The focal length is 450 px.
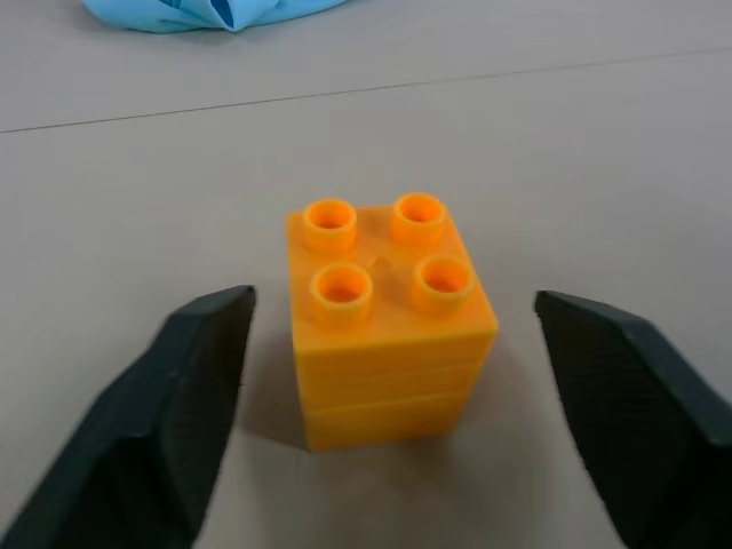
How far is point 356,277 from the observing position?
3.05 inches

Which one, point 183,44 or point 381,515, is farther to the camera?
point 183,44

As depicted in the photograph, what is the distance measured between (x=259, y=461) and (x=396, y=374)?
37 mm

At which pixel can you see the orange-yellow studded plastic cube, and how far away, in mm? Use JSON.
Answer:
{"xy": [388, 325], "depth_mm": 76}

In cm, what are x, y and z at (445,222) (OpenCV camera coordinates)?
(1.6, -1.1, 9.1)

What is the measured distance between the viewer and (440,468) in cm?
9.4

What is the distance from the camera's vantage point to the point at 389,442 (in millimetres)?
98

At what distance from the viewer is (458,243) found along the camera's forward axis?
0.294 ft

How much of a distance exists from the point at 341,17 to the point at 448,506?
282 millimetres

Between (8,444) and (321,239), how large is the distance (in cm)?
8.1

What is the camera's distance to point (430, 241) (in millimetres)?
89

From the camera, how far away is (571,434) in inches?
3.44

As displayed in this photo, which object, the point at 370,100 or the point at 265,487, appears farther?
the point at 370,100

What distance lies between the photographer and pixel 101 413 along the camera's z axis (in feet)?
0.197

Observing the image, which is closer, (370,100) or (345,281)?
(345,281)

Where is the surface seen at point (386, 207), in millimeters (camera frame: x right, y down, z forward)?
(4, -15, 98)

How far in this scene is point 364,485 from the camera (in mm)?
92
